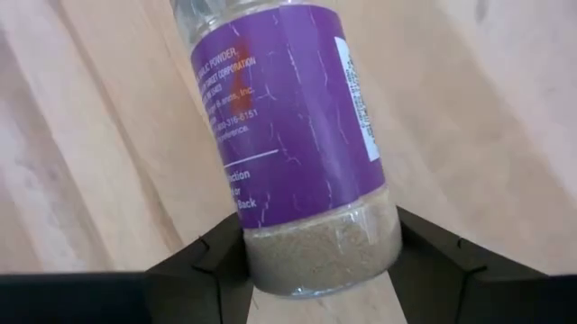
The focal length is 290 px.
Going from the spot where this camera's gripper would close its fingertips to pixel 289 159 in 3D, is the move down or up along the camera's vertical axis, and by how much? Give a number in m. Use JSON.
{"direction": "up", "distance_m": 0.020}

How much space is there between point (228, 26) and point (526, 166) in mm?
152

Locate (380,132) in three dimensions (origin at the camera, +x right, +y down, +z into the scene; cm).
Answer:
(4.7, -1.6, 15.2)

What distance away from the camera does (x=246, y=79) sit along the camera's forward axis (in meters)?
0.067

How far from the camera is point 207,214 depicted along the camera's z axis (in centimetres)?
16.7

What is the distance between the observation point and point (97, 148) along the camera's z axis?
180 mm

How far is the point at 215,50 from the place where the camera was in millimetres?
69

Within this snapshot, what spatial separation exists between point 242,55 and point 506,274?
7.2 centimetres

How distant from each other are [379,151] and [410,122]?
0.071ft

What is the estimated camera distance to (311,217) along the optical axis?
0.067 meters

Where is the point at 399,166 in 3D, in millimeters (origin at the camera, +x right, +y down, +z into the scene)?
(57, 1, 150)

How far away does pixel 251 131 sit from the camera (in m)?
0.068

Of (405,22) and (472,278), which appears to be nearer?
(472,278)

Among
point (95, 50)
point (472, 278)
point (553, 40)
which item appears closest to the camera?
point (472, 278)

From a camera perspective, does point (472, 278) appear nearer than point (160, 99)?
Yes

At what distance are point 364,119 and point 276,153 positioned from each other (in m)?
0.026

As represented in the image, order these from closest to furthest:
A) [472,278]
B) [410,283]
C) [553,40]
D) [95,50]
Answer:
[472,278]
[410,283]
[553,40]
[95,50]

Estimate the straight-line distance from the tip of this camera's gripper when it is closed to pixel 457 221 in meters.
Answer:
0.082

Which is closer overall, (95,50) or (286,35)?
(286,35)

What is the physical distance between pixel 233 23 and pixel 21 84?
20.8 centimetres

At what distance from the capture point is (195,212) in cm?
16.8

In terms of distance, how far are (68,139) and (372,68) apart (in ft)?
0.623

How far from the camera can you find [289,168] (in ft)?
0.221

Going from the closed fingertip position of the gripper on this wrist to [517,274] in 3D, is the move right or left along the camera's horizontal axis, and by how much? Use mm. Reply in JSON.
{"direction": "right", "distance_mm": 34}

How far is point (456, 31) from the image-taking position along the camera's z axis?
14.7cm

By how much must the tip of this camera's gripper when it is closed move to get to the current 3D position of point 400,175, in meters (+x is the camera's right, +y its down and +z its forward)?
(0.046, -0.012, 0.040)

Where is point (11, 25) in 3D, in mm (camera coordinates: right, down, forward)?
(-186, -92, 193)
